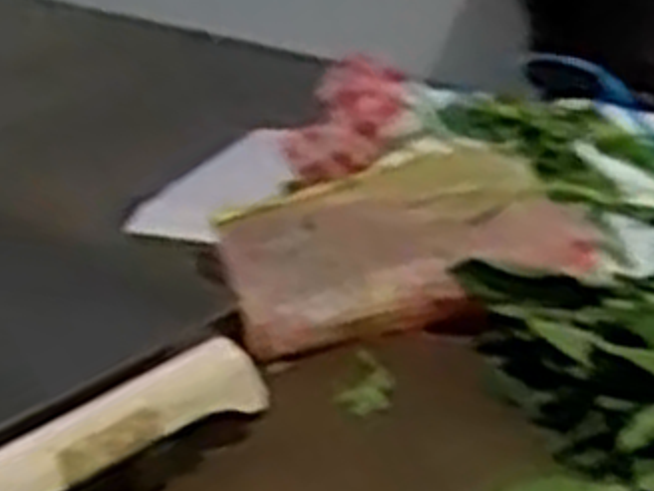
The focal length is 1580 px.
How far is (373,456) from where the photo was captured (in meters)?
1.08

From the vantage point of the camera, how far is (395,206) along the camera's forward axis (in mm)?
1354

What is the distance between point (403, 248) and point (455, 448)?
0.27m

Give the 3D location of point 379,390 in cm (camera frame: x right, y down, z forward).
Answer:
(3.8, 10.5, 114.5)

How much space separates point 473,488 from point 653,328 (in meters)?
0.15

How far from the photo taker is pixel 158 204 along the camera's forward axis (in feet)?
5.20

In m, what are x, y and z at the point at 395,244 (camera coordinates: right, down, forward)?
(0.056, 0.000, 1.308)

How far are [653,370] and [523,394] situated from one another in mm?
128

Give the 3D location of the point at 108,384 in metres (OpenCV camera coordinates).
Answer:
(-0.139, 0.088, 0.995)

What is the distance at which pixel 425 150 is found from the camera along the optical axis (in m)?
1.48

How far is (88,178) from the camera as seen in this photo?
1777 mm

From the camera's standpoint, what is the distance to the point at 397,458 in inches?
42.39

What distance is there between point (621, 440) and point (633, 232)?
1.257ft

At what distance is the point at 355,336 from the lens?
47.73 inches

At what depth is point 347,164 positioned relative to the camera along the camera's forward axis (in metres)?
1.40

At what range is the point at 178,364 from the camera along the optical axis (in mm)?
1023

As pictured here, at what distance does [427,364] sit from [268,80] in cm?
68.6
